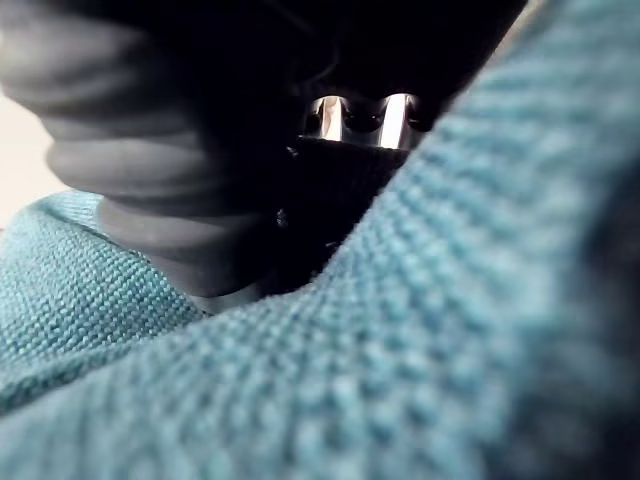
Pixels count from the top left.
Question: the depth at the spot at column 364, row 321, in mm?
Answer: Roughly 38mm.

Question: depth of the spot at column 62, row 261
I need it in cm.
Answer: Roughly 8cm.

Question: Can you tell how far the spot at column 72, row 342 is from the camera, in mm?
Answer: Roughly 70mm.

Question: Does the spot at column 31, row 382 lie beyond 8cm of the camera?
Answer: No.

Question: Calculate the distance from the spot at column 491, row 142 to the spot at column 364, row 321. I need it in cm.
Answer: Roughly 5cm.

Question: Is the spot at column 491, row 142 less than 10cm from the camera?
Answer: Yes.

